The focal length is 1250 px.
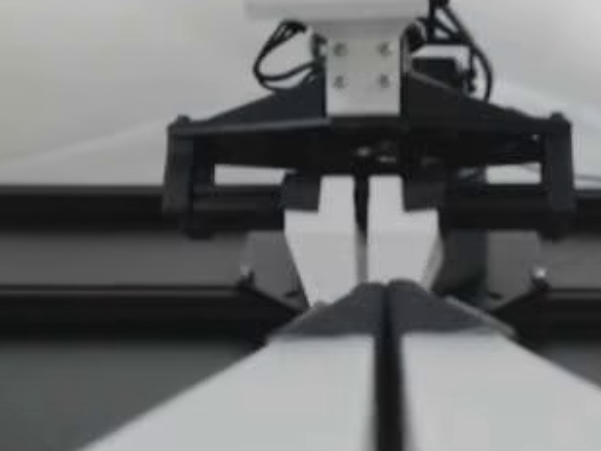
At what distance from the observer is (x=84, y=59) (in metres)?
0.93

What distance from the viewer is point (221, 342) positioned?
2.446 ft

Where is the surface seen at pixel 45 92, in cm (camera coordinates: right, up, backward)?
(-18.7, 9.8, -94.2)

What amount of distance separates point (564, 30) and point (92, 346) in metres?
0.41

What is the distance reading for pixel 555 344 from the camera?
0.73 m

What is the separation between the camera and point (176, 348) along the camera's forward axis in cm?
74.1

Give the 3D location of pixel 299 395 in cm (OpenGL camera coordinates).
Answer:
(0.0, -1.2, -8.6)

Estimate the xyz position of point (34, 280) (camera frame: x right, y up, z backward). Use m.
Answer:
(-0.174, -0.036, -0.833)

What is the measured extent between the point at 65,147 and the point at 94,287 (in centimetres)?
20.9

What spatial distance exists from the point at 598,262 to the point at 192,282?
268 millimetres

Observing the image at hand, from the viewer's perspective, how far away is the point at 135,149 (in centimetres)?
95.8

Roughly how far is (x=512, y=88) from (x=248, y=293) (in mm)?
279

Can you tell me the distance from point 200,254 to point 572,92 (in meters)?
0.30

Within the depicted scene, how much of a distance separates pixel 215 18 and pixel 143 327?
0.850 ft

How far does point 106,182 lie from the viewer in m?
0.97

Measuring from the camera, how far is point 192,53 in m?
0.92

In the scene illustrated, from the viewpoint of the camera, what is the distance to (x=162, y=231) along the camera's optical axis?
0.89m

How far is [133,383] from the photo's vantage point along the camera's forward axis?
0.71 metres
